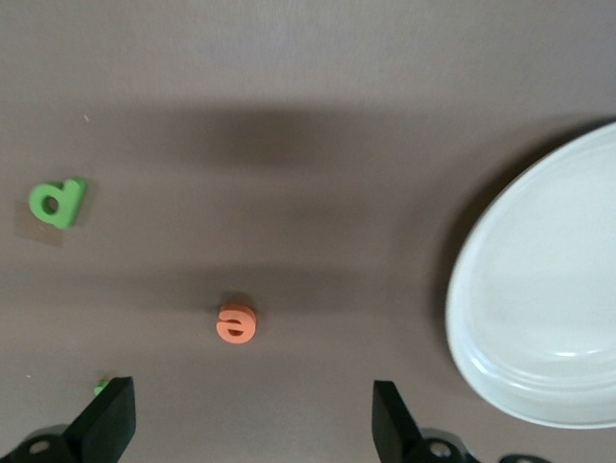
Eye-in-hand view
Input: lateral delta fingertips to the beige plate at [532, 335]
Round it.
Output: Right 0.17 meters
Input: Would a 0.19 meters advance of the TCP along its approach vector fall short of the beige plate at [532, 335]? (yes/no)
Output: No
